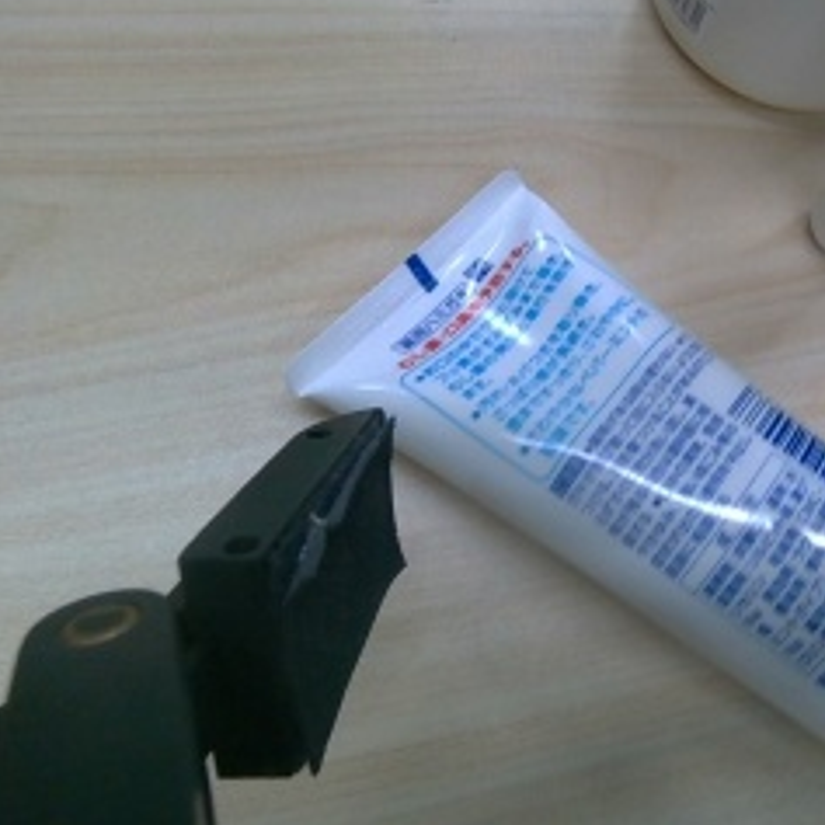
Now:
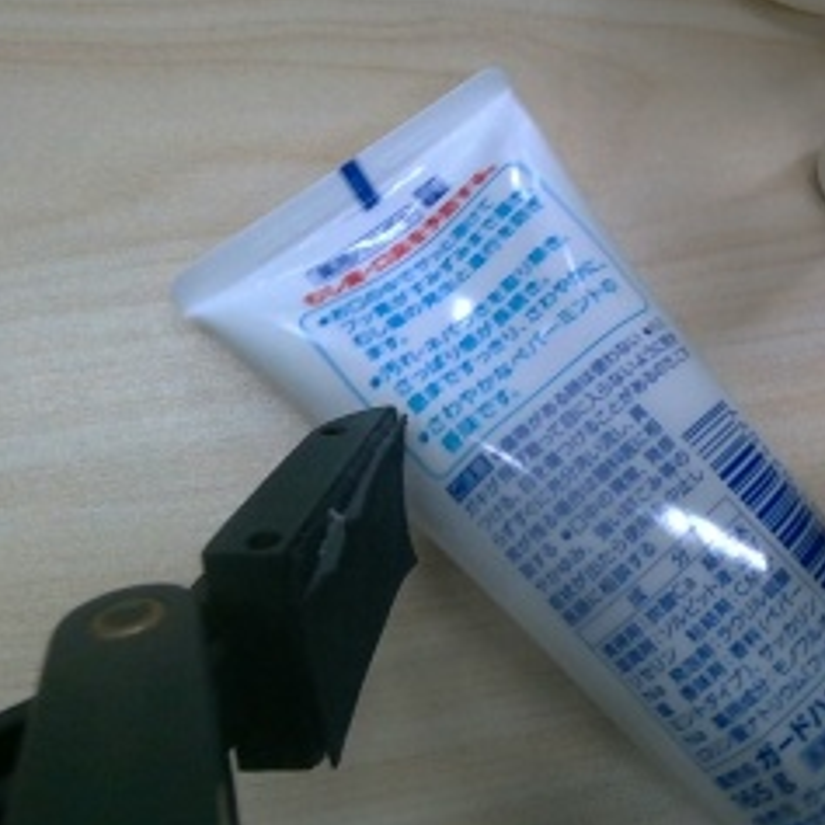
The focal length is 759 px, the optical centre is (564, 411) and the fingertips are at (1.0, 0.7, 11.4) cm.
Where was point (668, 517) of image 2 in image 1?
[733, 473]
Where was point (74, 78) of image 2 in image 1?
[228, 182]
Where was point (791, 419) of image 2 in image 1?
[814, 420]
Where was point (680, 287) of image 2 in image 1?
[712, 321]
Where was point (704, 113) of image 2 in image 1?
[716, 187]
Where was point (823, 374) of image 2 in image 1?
out of view
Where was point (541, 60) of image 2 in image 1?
[585, 154]
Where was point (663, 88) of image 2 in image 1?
[682, 170]
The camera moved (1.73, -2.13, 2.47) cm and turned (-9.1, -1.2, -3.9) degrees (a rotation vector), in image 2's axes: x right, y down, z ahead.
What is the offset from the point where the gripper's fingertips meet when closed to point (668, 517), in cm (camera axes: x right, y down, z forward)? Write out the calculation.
Match in image 1: (733, 473)
Lens distortion: small
Corrected for the turn = (733, 473) rotated by (9.1, 1.2, 3.9) degrees = (749, 364)
Disparity in y = 364 - 517 = -153 px
Pixels from centre = 364 - 411 = -47 px
Depth = (focal length * move down - pixels from centre * move ahead) / disparity = (759 * (-2.13) - (-47) * 2.47) / (-153) = (-1616.67 - (-116.09)) / (-153) = -1500.58 / (-153) = 9.8 cm
Right of the camera = (x - centre x) * depth / focal length = (668 - 564) * 9.8 / 759 = 1.3 cm
Down from the camera = (y - centre y) * depth / focal length = (517 - 411) * 9.8 / 759 = 1.4 cm
From the fingertips = (right, down, depth) - fingertips = (1.3, 1.4, 9.8) - (1.0, 0.7, 11.4) = (0.3, 0.7, -1.6) cm
Between the fingers? yes
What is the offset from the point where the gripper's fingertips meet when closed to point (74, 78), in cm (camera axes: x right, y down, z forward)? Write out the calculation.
Match in image 1: (228, 182)
Lens distortion: small
Corrected for the turn = (228, 182) rotated by (9.1, 1.2, 3.9) degrees = (247, 22)
Disparity in x = 247 - 74 = 173 px
Pixels from centre = 247 - 564 = -317 px
Depth = (focal length * move right - pixels from centre * move ahead) / disparity = (759 * 1.73 - (-317) * 2.47) / 173 = (1313.07 - (-782.99)) / 173 = 2096.06 / 173 = 12.1 cm
Right of the camera = (x - centre x) * depth / focal length = (74 - 564) * 12.1 / 759 = -7.8 cm
Down from the camera = (y - centre y) * depth / focal length = (78 - 411) * 12.1 / 759 = -5.3 cm
From the fingertips = (right, down, depth) - fingertips = (-7.8, -5.3, 12.1) - (1.0, 0.7, 11.4) = (-8.8, -6.0, 0.7) cm
Between the fingers? no
